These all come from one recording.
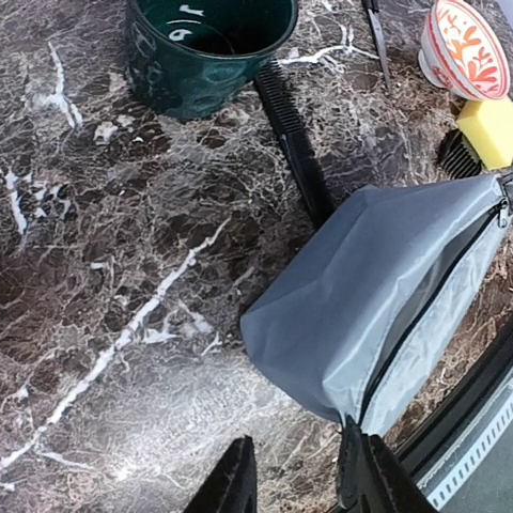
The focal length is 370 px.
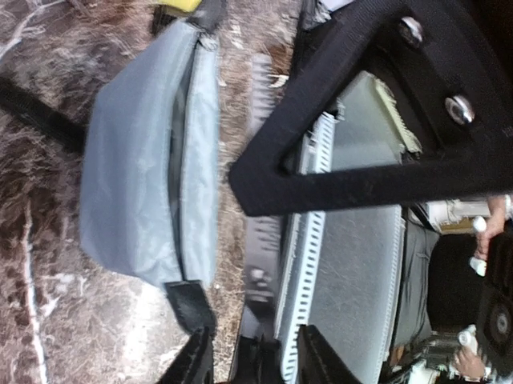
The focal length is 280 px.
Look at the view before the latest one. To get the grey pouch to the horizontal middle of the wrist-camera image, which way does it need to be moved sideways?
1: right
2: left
2
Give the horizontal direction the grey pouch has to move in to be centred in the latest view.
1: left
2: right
2
